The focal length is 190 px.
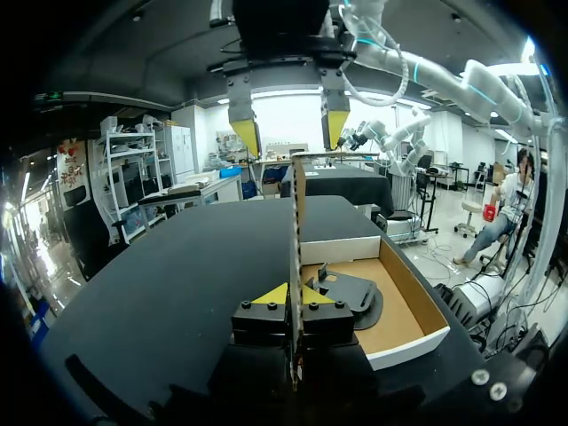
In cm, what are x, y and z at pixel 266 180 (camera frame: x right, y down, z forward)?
(-60.9, -92.2, 433.8)

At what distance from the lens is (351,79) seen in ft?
10.829

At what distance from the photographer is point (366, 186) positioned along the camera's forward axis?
1.173 meters

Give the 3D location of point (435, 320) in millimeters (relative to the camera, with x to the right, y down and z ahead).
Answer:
(147, 104, 128)

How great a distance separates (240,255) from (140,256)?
0.283m

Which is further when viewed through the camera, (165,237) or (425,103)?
(425,103)

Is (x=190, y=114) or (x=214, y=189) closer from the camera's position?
(x=214, y=189)

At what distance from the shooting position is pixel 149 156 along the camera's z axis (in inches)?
102.77

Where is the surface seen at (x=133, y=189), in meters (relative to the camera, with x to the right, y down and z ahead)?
(-2.540, -0.482, 2.155)

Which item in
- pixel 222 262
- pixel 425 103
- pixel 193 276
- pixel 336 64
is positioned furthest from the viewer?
pixel 425 103

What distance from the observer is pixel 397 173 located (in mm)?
1712

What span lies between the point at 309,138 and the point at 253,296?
4623 mm

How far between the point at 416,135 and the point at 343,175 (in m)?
0.849

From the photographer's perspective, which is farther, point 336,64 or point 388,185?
point 388,185

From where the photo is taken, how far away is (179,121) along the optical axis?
3.560 metres

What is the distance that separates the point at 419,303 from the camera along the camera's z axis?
0.164 meters

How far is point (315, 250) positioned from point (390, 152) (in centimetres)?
197.4

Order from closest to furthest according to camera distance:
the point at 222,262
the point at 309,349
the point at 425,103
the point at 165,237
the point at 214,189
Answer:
the point at 309,349
the point at 222,262
the point at 165,237
the point at 214,189
the point at 425,103

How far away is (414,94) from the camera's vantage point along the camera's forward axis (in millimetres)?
3289

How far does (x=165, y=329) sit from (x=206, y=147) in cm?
507.7

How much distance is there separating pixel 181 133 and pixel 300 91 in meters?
2.906

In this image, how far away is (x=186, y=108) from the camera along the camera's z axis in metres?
3.471

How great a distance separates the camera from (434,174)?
5.004ft
